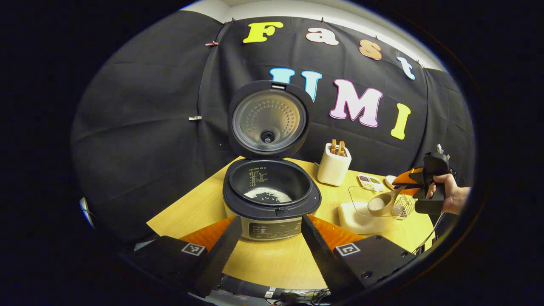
In terms of depth, which comes first from the camera: the spot at pixel 287,185 or the spot at pixel 330,251? the spot at pixel 330,251
In terms of depth, which comes first from the camera: the spot at pixel 256,154 or the spot at pixel 222,77? the spot at pixel 256,154
In terms of depth, which comes first from the camera: the spot at pixel 344,87 or the spot at pixel 293,247? the spot at pixel 293,247
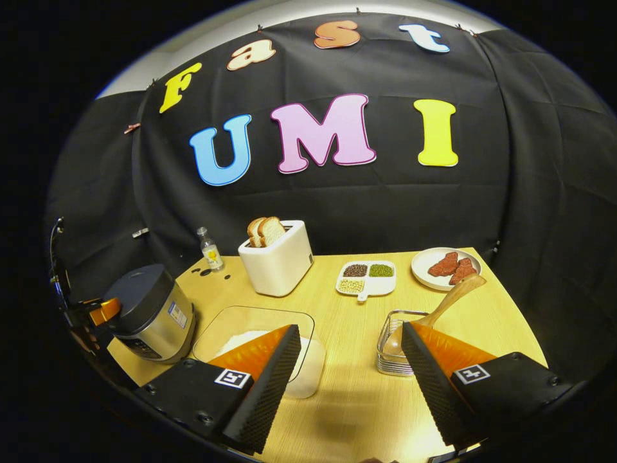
In terms of depth, which comes first from the camera: the spot at pixel 222,363 or the spot at pixel 281,288? the spot at pixel 222,363
In terms of depth, which comes first from the camera: the spot at pixel 301,147 or the spot at pixel 332,248? the spot at pixel 301,147
In terms of depth, which comes first from the camera: the spot at pixel 381,373 or the spot at pixel 209,185? the spot at pixel 381,373
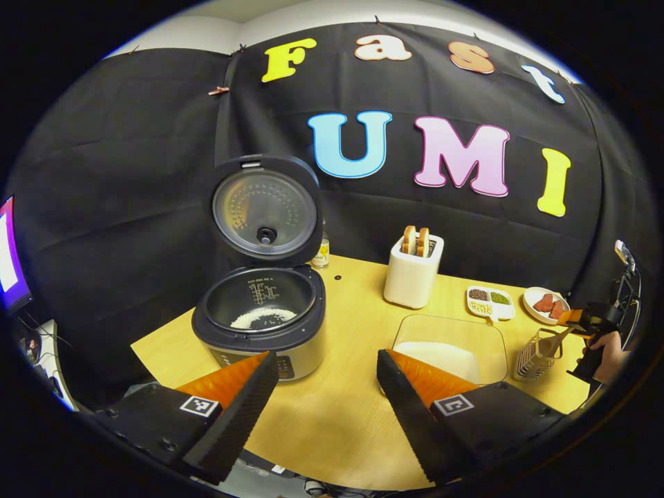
In terms of depth, which comes first from the camera: the spot at pixel 478,185 or the spot at pixel 196,221? the spot at pixel 478,185
In terms of depth, which comes first from the camera: the spot at pixel 319,299 or the spot at pixel 355,127? the spot at pixel 319,299
In terms of depth, which comes first from the camera: the spot at pixel 183,286 or the spot at pixel 485,237? the spot at pixel 485,237
